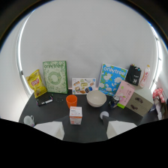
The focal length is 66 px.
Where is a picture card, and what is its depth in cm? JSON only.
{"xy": [83, 85], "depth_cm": 57.5}
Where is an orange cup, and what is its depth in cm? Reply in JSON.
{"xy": [71, 100], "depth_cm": 46.3}
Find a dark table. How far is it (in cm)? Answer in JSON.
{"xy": [56, 109], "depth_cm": 43.4}
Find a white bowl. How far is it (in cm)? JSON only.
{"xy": [96, 98], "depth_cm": 53.4}
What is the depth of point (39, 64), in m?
0.463
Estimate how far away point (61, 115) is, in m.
0.397
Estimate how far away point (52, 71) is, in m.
0.480
